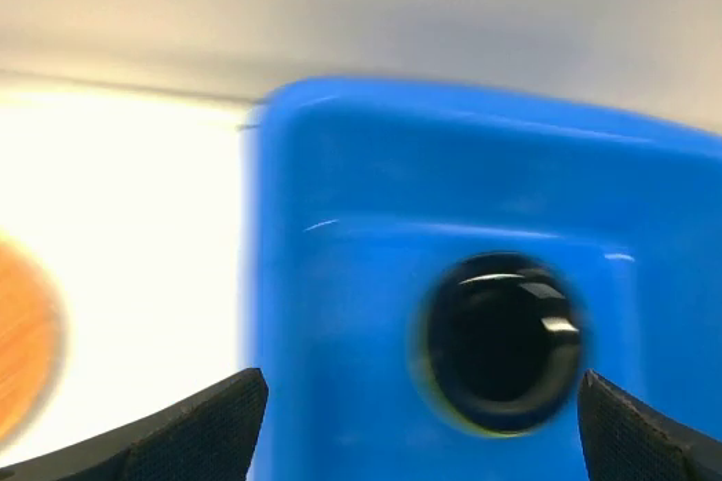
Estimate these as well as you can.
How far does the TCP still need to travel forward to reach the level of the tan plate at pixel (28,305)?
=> 5.7 inches in the pointing direction.
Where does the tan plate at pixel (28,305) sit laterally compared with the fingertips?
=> 10.5 inches left to line up with the tan plate at pixel (28,305).
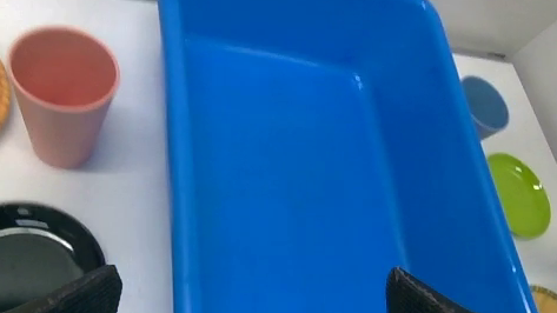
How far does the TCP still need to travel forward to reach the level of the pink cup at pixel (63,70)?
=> 11.9 inches in the pointing direction.
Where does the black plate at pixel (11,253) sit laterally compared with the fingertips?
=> 9.1 inches left to line up with the black plate at pixel (11,253).
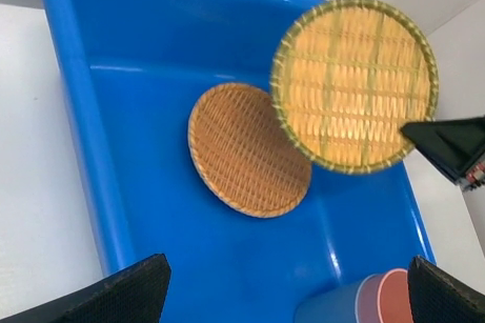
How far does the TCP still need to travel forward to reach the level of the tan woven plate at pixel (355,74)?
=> 11.9 inches in the pointing direction.
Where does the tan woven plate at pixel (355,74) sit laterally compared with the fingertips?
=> 2.3 inches right to line up with the tan woven plate at pixel (355,74).
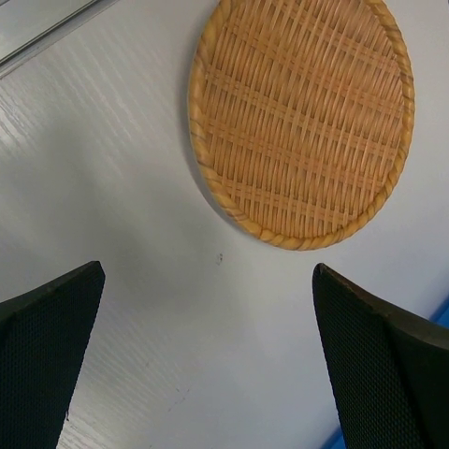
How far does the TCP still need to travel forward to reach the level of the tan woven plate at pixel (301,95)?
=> 5.2 inches in the pointing direction.
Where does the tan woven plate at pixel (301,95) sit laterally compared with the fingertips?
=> 2.3 inches right to line up with the tan woven plate at pixel (301,95).
